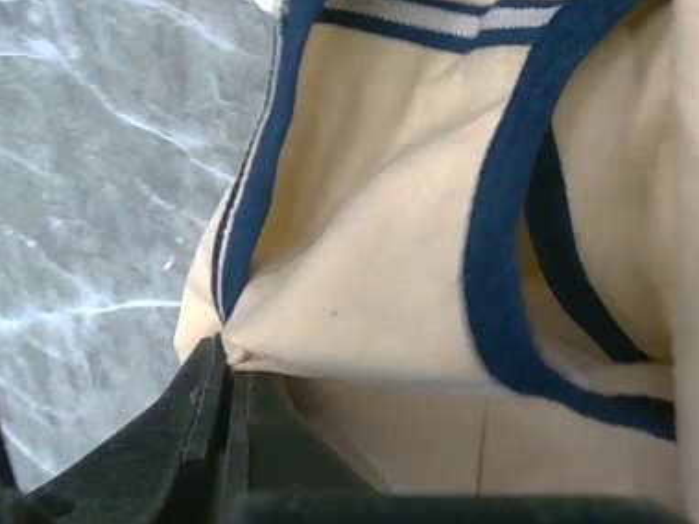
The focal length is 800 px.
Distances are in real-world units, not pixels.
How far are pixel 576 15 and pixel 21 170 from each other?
0.152 meters

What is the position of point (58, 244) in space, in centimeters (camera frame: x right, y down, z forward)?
(-8.1, -0.5, 21.6)

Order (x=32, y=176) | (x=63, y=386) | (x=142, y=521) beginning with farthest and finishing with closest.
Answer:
(x=63, y=386) > (x=32, y=176) > (x=142, y=521)

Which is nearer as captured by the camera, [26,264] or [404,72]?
[404,72]

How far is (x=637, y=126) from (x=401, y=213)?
0.038 m

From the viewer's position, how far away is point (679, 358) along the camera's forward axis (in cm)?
11.9

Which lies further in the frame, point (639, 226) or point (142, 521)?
point (639, 226)

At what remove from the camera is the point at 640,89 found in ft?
0.411

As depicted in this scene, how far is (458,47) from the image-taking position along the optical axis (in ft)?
0.443

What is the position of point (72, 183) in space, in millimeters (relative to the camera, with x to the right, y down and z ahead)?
(-73, -21, 205)

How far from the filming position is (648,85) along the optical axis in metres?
0.124

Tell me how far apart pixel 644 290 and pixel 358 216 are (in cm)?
4.6

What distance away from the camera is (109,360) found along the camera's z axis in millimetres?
225

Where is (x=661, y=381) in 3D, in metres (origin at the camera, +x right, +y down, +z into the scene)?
(0.050, 0.019, 0.135)

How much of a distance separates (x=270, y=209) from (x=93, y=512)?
79mm

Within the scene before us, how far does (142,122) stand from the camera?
186mm

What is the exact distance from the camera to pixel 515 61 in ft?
0.420

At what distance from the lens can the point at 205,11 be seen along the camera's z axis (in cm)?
16.7

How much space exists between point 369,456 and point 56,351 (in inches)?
4.77

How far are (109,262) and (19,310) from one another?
48mm

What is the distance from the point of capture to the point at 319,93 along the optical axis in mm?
140

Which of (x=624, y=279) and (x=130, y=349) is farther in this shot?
(x=130, y=349)

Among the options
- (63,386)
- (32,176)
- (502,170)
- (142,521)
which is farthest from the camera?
(63,386)
